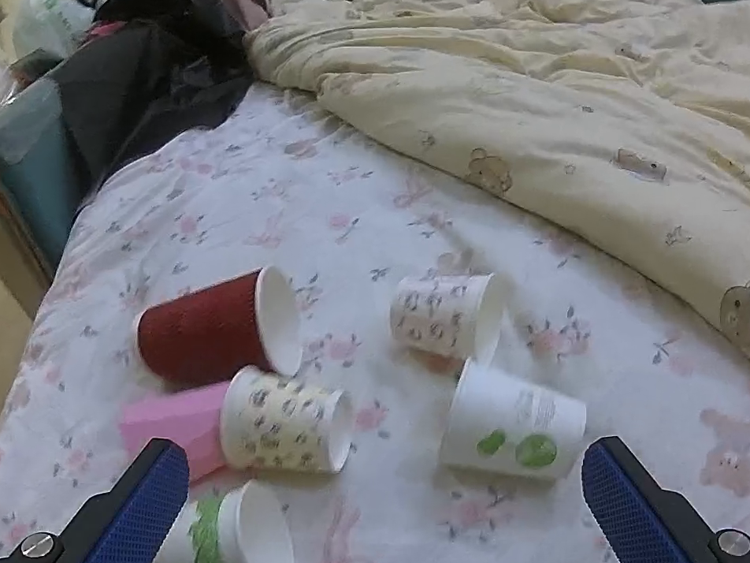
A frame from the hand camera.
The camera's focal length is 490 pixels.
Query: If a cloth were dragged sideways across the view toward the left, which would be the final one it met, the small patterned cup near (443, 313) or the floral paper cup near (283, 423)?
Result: the floral paper cup
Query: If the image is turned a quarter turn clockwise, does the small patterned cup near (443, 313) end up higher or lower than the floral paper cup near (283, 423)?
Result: lower
